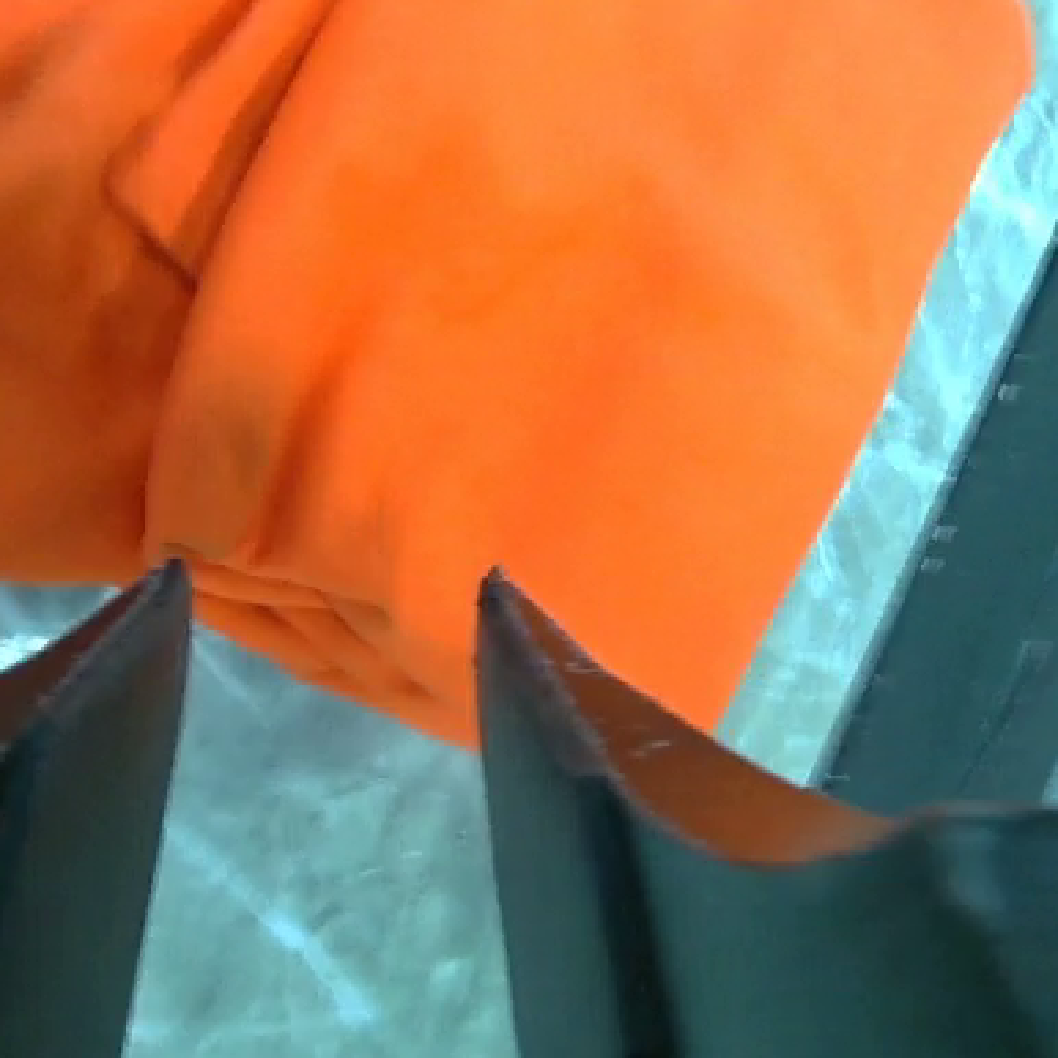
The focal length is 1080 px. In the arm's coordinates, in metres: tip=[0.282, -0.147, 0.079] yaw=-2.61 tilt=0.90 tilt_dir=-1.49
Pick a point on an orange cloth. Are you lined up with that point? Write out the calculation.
Orange cloth: pixel (357, 206)
Going straight down, the gripper lands at: (220, 550)
Gap right in the image ~ 0.022 m
Gap up in the image ~ 0.060 m
Image right, in the arm's axes = (cos(yaw), sin(yaw)) = (cos(-2.61), sin(-2.61)) = (-0.862, -0.507)
Image up, in the arm's axes = (-sin(yaw), cos(yaw)) = (0.507, -0.862)
Move = gap right * image right + gap up * image up = 0.022 * (-0.862, -0.507) + 0.060 * (0.507, -0.862) = (0.011, -0.063) m
Target = tip + move = (0.282, -0.147) + (0.011, -0.063) = (0.293, -0.210) m
Length of the move = sqrt(0.011**2 + (-0.063)**2) = 0.064 m
Lined up (within 0.02 m)? 0.064 >= 0.02, so no
